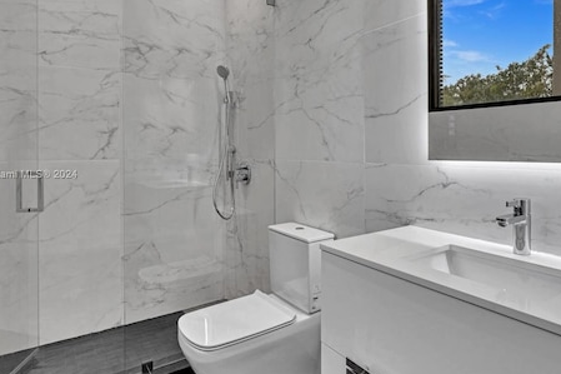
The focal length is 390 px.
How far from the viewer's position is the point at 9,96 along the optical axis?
83.8 inches

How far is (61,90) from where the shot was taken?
2.41m

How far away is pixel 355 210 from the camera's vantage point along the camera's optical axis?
1.81 meters

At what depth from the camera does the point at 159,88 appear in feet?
7.20

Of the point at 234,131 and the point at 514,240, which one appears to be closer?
the point at 514,240

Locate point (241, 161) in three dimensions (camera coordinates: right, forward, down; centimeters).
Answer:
(-22, 239, -15)

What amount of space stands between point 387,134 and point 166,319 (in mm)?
1592

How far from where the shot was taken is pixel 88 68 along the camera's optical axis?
2.44 metres

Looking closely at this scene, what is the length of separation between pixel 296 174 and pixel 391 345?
127cm

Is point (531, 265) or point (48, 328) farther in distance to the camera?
point (48, 328)

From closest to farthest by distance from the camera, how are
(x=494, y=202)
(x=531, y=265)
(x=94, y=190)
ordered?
(x=531, y=265) → (x=494, y=202) → (x=94, y=190)

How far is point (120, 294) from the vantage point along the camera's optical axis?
8.06 feet

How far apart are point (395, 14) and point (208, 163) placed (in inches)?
51.0

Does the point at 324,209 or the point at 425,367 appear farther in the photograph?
the point at 324,209

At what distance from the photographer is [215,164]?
234cm

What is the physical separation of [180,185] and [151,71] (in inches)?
24.8

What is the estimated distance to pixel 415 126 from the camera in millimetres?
1507

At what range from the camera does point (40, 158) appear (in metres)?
2.35

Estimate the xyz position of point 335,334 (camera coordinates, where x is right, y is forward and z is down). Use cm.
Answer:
(18, 128, 48)

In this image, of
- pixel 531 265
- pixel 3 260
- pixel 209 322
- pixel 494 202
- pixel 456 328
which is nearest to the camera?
pixel 456 328

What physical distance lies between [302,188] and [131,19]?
1.29 m

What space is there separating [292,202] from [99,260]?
1.22 meters

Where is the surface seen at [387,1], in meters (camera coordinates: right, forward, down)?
(0.45, 1.59, -0.77)
